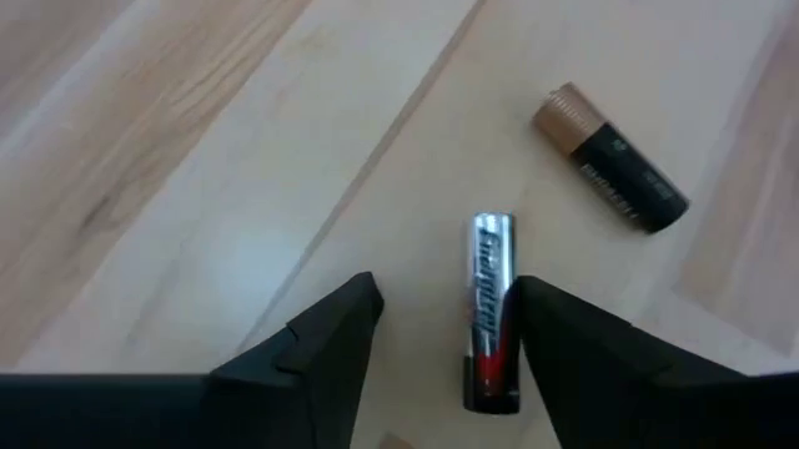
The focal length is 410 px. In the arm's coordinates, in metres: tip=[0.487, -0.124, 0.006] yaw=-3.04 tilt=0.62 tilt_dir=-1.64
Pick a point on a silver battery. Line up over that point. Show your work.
Silver battery: at (488, 306)
Where the gripper would land: (441, 298)
Error right in the image ≈ 0.010 m
Error up in the image ≈ -0.003 m
Image right, in the arm's axes = (cos(yaw), sin(yaw)) = (cos(-3.04), sin(-3.04)) = (-0.995, -0.101)
Image up, in the arm's axes = (-sin(yaw), cos(yaw)) = (0.101, -0.995)
Move = error right · image right + error up · image up = 0.010 · (-0.995, -0.101) + (-0.003) · (0.101, -0.995) = (-0.010, 0.002) m
Target = tip + move = (0.487, -0.124) + (-0.010, 0.002) = (0.477, -0.122) m
Distance to move = √((-0.010)² + 0.002²) = 0.010 m
Already lined up (within 0.02 m)? 0.010 < 0.02, so yes
